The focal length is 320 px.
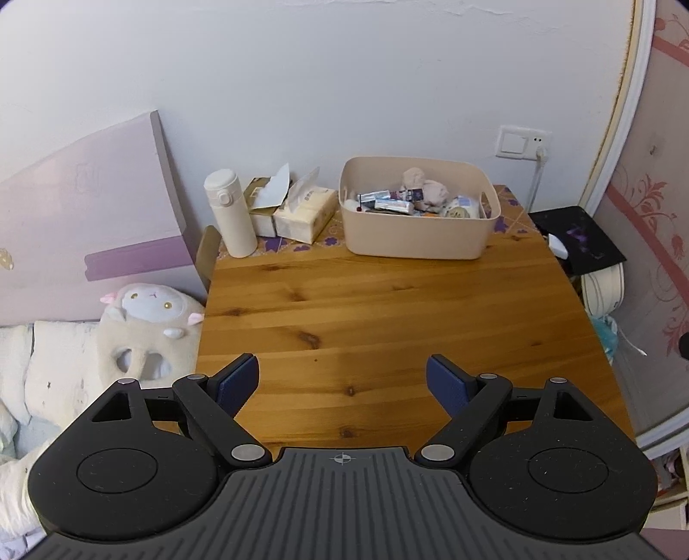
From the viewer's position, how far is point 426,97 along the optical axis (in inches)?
23.72

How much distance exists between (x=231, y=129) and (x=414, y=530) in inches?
31.44

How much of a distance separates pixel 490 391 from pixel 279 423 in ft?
1.33

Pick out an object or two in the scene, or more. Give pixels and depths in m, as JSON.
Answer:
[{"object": "crumpled pinkish cloth", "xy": [424, 189], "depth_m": 0.638}, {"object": "beige rectangular plastic bin", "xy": [415, 234], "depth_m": 0.553}, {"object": "bare wooden desk", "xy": [387, 310], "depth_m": 0.544}, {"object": "plush sheep toy", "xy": [148, 327], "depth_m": 0.648}, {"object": "upright cream insulated bottle", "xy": [228, 213], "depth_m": 0.598}]

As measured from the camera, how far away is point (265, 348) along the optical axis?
51.5cm

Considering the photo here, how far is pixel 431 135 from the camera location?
661 millimetres

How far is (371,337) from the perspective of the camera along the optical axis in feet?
1.68

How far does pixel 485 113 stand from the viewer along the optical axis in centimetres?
59.2

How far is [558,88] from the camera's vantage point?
1.621 feet

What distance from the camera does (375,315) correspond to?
0.54 m

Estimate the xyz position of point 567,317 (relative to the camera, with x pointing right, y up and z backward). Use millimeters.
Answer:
(432, -67, -503)

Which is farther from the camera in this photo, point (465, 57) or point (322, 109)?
point (322, 109)

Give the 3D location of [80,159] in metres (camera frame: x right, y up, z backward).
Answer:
(-0.679, 0.318, -0.582)

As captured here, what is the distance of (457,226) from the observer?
52.5 cm

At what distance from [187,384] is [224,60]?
28.36 inches

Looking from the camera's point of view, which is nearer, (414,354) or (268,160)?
(414,354)

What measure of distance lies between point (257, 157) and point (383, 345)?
548 millimetres

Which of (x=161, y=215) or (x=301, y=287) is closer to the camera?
(x=301, y=287)
